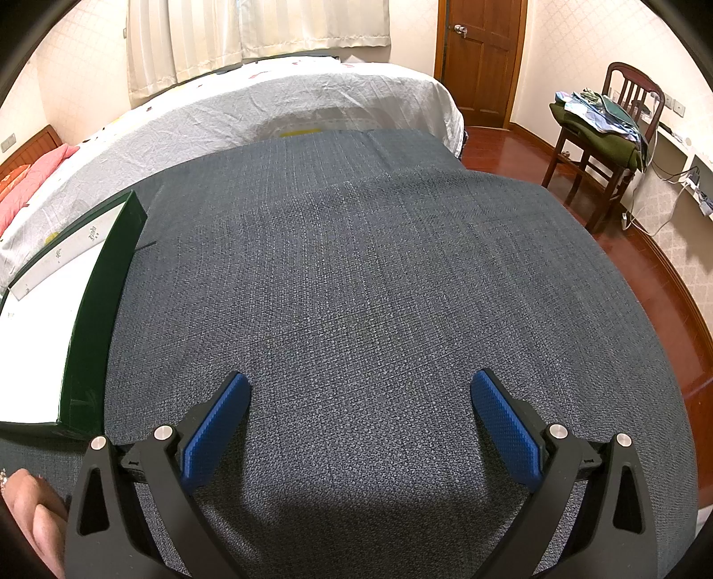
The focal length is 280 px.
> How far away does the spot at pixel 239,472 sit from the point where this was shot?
88 millimetres
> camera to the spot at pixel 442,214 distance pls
180 millimetres
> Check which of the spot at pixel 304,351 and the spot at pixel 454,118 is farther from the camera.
the spot at pixel 454,118
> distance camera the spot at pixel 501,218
180 millimetres
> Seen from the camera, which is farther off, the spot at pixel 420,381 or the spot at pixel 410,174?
the spot at pixel 410,174
